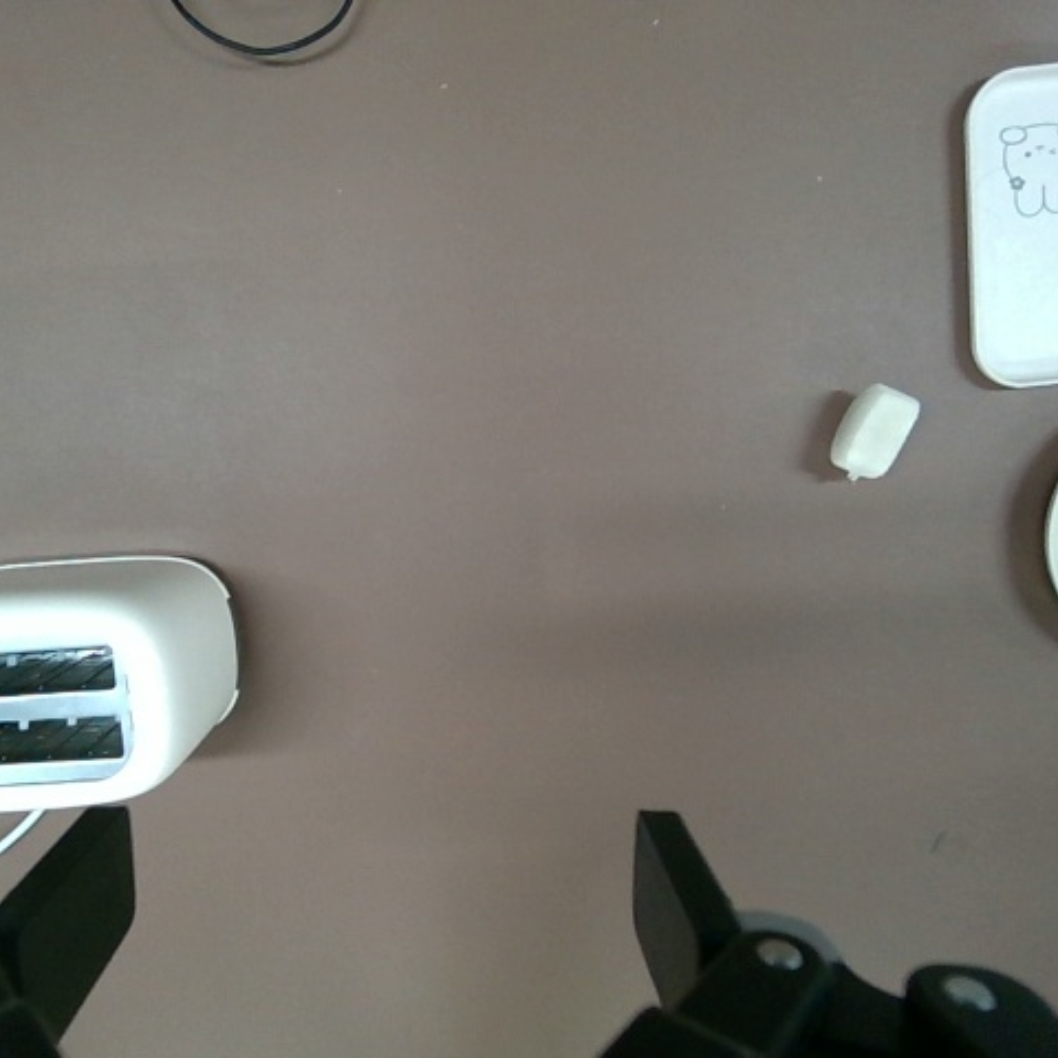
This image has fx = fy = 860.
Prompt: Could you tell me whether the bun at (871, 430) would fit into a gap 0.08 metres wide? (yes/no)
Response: Yes.

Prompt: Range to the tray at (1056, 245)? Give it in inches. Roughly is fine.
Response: About 24 inches.

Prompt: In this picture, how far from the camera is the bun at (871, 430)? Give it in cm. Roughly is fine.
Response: About 59 centimetres.

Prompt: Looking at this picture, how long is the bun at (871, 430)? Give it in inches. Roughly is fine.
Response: About 3 inches.

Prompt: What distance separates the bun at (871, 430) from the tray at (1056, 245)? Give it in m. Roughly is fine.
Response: About 0.20 metres.

